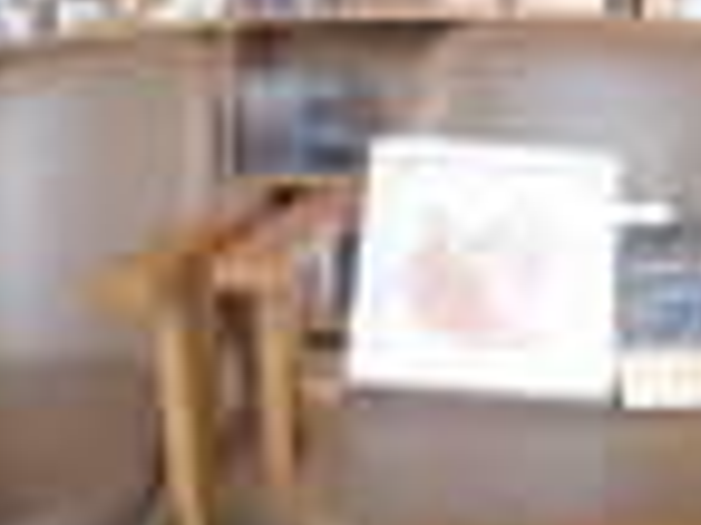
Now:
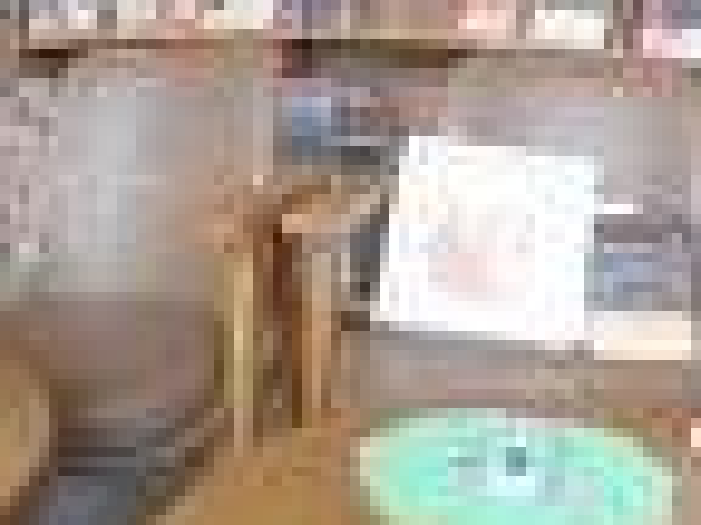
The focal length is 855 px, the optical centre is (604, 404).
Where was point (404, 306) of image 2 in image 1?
[383, 356]
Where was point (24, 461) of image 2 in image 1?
out of view
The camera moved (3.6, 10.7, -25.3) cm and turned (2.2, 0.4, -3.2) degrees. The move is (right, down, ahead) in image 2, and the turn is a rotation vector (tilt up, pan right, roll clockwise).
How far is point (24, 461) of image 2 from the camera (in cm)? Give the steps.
Match in image 1: out of view, so can't triangulate
Estimated depth ≈ 57.5 cm
